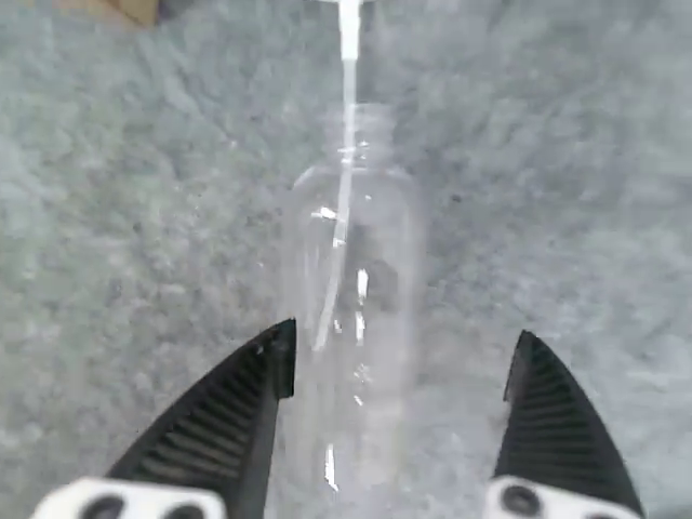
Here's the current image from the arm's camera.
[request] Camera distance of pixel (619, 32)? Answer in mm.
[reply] Roughly 157 millimetres.
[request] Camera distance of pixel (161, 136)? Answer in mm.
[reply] Roughly 149 millimetres.
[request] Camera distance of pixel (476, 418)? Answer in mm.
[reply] Roughly 196 millimetres.
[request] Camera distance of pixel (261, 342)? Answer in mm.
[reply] Roughly 119 millimetres.
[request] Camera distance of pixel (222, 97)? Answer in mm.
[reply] Roughly 148 millimetres.
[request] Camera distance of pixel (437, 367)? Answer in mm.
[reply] Roughly 187 millimetres.
